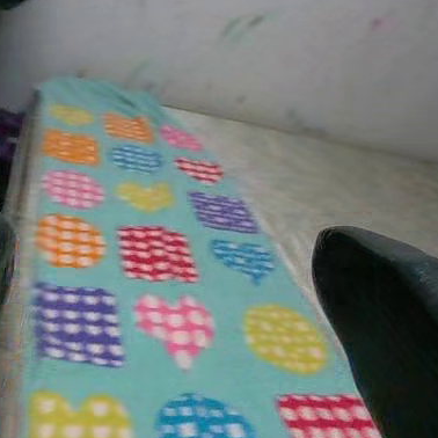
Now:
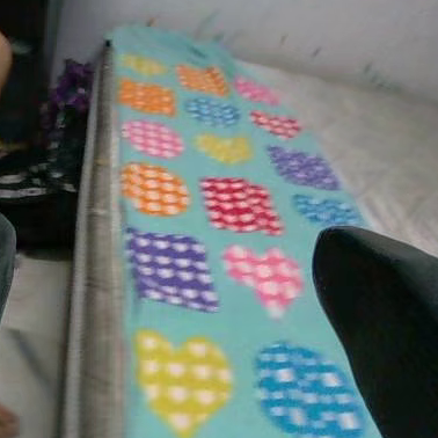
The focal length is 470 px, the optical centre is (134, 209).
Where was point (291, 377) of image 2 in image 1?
[195, 431]
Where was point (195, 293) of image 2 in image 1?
[101, 348]
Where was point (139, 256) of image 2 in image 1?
[46, 312]
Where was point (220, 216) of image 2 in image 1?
[135, 265]
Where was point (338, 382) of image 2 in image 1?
[244, 433]
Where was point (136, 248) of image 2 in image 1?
[43, 304]
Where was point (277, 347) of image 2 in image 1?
[183, 399]
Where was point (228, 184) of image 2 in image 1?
[147, 232]
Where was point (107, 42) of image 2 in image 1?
[36, 93]
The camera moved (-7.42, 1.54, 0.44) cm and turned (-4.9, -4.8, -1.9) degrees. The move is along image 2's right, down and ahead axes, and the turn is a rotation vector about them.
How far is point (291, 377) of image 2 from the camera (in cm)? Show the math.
Match in image 1: (195, 431)
Lens distortion: small
Without the rotation = (195, 431) rotated by (4.9, 4.8, 1.9) degrees = (226, 389)
Parallax in x = 226 - 291 = -65 px
Pixels from centre = 226 - 134 = 92 px
Depth = (focal length * move right - pixels from centre * move ahead) / parallax = (470 * (-7.42) - 92 * 0.44) / (-65) = (-3487.4 - 40.48) / (-65) = -3527.88 / (-65) = 54.3 cm
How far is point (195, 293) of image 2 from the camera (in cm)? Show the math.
Match in image 1: (101, 348)
Lens distortion: small
Without the rotation = (101, 348) rotated by (4.9, 4.8, 1.9) degrees = (137, 304)
Parallax in x = 137 - 195 = -58 px
Pixels from centre = 137 - 134 = 3 px
Depth = (focal length * move right - pixels from centre * move ahead) / parallax = (470 * (-7.42) - 3 * 0.44) / (-58) = (-3487.4 - 1.32) / (-58) = -3488.72 / (-58) = 60.2 cm
